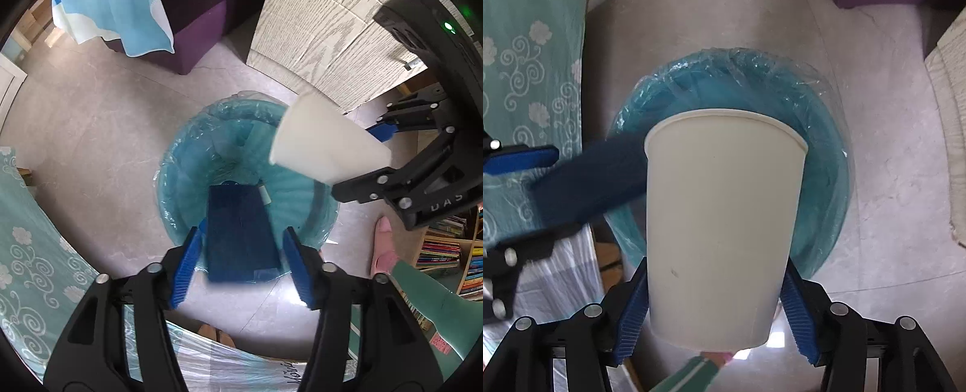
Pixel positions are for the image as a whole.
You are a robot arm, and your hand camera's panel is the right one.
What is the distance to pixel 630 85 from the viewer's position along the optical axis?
1.752 ft

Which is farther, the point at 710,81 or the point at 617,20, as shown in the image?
the point at 617,20

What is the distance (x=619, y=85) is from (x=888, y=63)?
59.3 centimetres

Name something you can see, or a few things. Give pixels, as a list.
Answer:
- teal floral-patterned cover (507, 69)

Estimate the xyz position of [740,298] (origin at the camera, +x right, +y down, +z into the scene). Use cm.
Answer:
(0.6, 3.5, 8.1)

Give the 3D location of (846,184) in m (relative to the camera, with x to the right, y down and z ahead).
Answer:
(0.090, -0.009, 0.171)

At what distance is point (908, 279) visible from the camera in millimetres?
365

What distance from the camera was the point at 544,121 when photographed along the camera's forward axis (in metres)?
0.395

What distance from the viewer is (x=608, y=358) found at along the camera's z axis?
58 mm

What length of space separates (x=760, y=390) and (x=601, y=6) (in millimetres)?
1206

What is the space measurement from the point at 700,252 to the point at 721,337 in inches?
1.28

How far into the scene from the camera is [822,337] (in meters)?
0.067

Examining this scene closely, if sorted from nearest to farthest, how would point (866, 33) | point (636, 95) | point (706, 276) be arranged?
point (706, 276) → point (636, 95) → point (866, 33)

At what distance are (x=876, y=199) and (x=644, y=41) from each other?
0.607 m

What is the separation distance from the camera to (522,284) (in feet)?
1.000

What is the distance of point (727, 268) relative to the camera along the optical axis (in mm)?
80

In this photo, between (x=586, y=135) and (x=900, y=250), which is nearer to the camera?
(x=900, y=250)

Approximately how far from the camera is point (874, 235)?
0.387 meters
